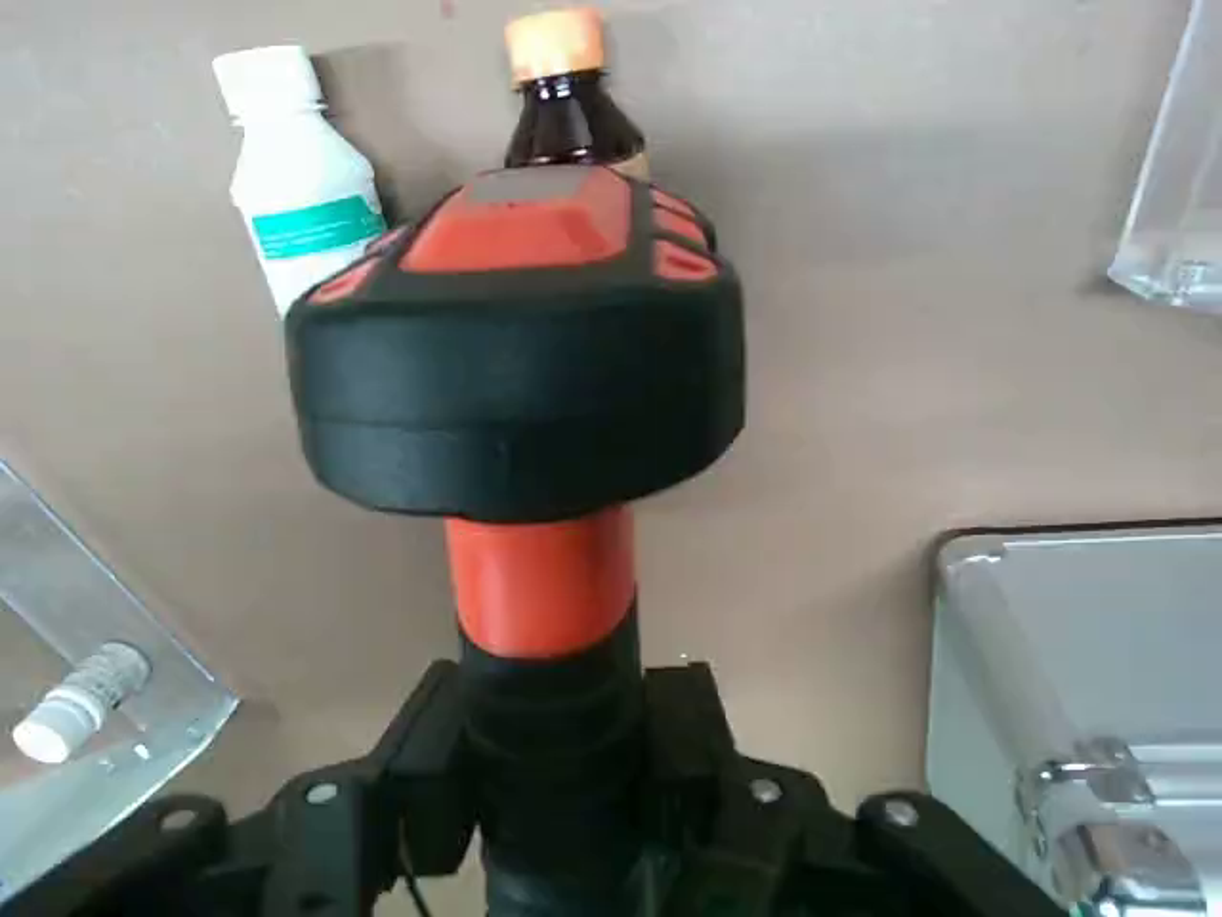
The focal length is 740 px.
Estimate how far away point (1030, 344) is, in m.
0.261
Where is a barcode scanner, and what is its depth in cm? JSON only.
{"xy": [518, 383], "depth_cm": 7.5}
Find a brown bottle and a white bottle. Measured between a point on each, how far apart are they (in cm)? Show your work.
Brown bottle: at (568, 113), depth ~ 21.5 cm
White bottle: at (296, 182), depth ~ 22.8 cm
Offset across the image ~ 8.7 cm
Depth offset = 22.8 - 21.5 = 1.3 cm
Straight-line distance = sqrt(offset across the image**2 + depth offset**2) = sqrt(8.7**2 + 1.3**2) = 8.8 cm
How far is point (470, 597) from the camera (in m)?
0.102
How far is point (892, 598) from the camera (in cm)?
32.0
